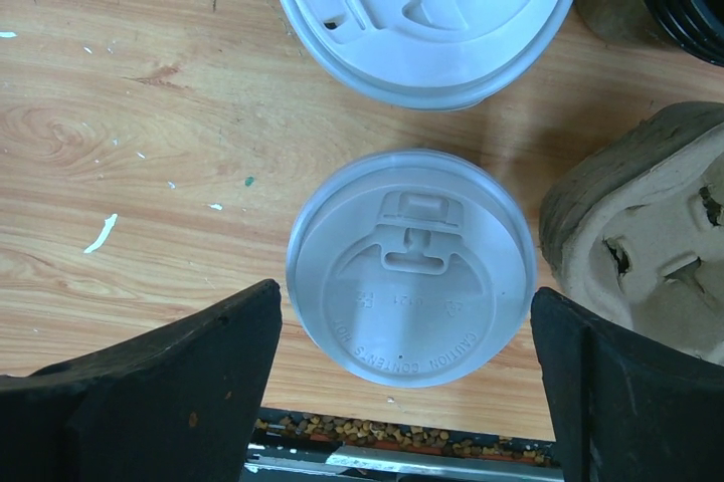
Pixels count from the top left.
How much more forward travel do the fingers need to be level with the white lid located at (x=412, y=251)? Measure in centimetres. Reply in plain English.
The white lid located at (x=412, y=251) lies ahead of the gripper tips, along the gripper axis, by 0.6 centimetres.
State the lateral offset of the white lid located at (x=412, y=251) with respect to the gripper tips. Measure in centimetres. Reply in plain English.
The horizontal offset in the image from the tool tip to the white lid located at (x=412, y=251) is 0.3 centimetres to the right.
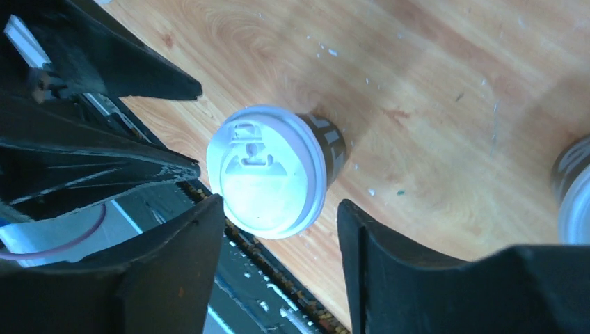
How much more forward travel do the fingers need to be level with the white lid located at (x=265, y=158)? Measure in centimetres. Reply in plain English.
The white lid located at (x=265, y=158) lies ahead of the gripper tips, along the gripper axis, by 3.9 centimetres.
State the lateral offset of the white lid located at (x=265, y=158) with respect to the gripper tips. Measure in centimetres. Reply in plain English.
The horizontal offset in the image from the tool tip to the white lid located at (x=265, y=158) is 1.1 centimetres to the left.
